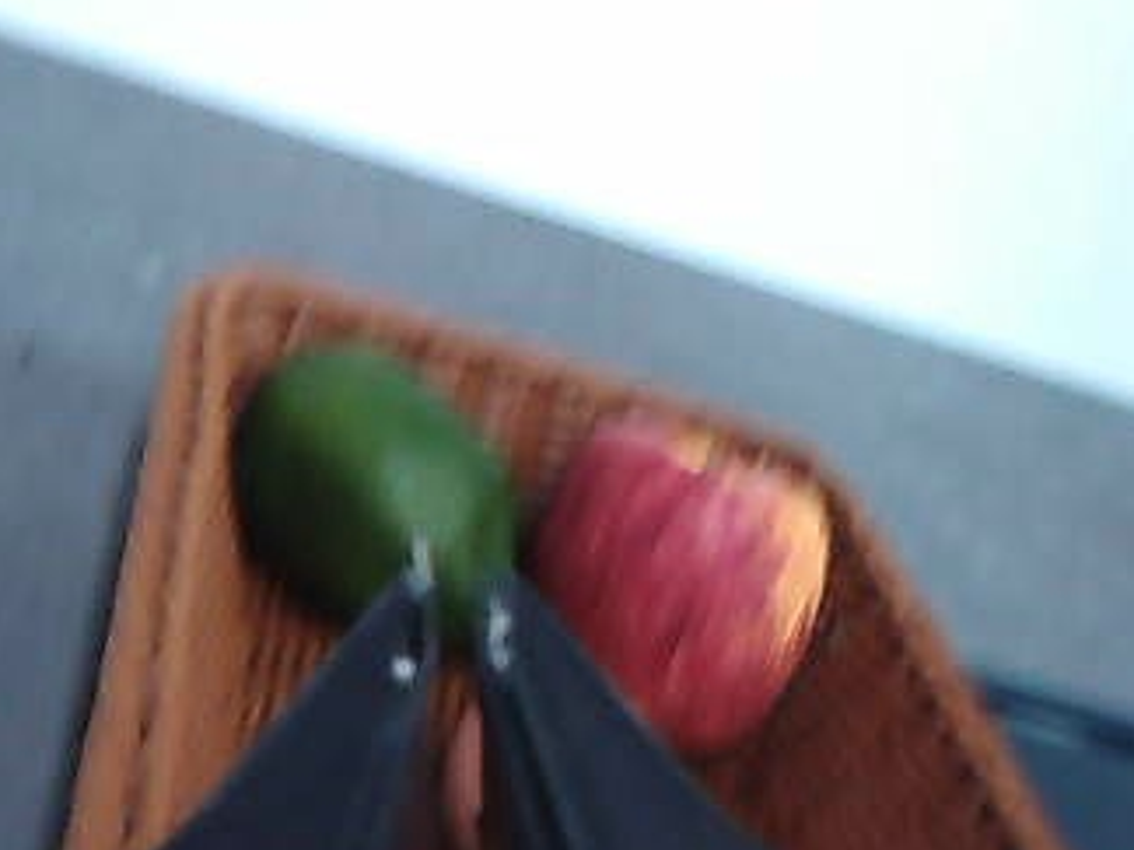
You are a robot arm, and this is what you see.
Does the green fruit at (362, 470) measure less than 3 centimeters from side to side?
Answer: No.
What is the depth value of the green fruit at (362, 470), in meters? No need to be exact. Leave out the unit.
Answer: 0.37
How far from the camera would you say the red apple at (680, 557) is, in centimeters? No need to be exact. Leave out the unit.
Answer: 36
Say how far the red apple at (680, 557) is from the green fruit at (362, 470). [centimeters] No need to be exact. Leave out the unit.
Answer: 8
